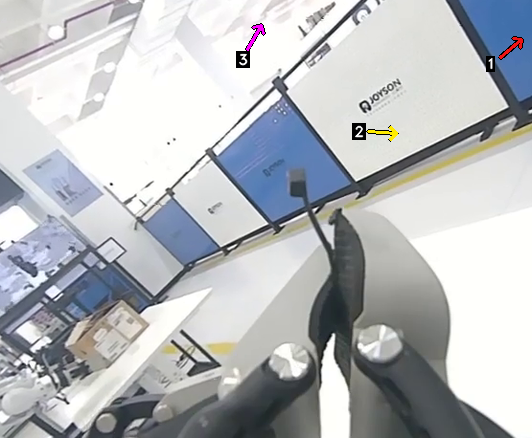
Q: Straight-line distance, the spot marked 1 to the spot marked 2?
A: 0.90 m
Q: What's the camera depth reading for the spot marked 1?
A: 1.99 m
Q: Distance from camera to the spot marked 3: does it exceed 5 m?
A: yes
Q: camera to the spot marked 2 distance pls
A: 2.73 m
